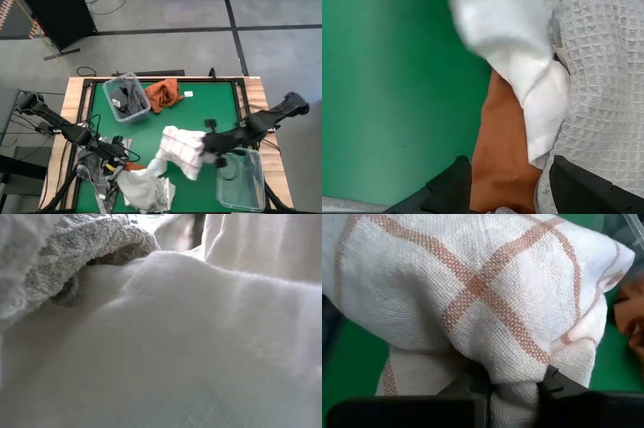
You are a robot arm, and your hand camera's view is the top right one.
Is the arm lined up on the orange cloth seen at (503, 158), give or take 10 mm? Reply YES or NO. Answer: NO
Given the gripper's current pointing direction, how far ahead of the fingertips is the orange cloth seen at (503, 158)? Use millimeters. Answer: approximately 65 mm
